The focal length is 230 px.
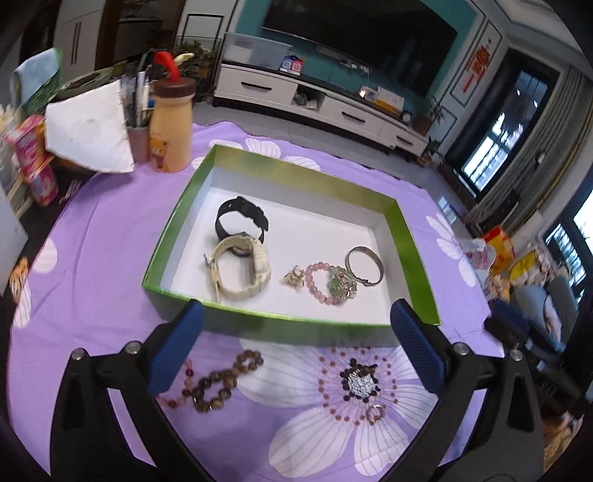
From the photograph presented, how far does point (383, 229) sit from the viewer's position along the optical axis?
1.133 feet

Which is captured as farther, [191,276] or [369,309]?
[369,309]

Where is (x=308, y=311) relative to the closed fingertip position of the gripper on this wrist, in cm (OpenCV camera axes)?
(1.4, 4.9, 11.1)

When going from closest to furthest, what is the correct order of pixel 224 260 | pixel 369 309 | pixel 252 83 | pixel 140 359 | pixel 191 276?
pixel 140 359 < pixel 191 276 < pixel 224 260 < pixel 369 309 < pixel 252 83

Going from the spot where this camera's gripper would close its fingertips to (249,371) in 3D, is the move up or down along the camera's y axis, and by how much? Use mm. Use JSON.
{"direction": "down", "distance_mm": 91}

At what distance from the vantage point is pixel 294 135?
159.1cm

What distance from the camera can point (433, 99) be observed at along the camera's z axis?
5.844 feet

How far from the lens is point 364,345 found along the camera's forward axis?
0.22 metres

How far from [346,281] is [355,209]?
4.78 inches

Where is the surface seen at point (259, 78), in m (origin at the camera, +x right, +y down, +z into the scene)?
(-0.276, -1.163, 1.381)

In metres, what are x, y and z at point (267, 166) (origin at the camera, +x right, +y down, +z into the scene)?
(-0.038, -0.091, 0.289)

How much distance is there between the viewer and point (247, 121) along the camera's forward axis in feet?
4.97

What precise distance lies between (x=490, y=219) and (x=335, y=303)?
2321 mm

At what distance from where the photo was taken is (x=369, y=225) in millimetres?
370

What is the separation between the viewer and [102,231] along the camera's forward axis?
0.667 ft

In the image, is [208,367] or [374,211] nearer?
[208,367]

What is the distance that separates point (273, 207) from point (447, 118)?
107.82 inches

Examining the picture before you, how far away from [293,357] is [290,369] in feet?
0.04

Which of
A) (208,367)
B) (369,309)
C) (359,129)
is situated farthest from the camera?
(359,129)

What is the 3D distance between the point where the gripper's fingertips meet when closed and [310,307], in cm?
12.4

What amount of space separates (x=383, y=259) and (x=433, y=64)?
2.40 m

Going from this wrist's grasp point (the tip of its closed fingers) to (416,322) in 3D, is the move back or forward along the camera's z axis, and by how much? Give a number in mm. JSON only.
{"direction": "back", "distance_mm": 45}

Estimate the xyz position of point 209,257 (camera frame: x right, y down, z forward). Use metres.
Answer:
(-0.097, 0.025, 0.241)

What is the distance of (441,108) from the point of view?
6.039ft

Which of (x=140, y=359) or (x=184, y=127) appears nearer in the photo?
(x=140, y=359)

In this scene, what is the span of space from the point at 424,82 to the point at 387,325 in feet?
8.16

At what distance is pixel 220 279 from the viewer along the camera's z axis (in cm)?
21.6
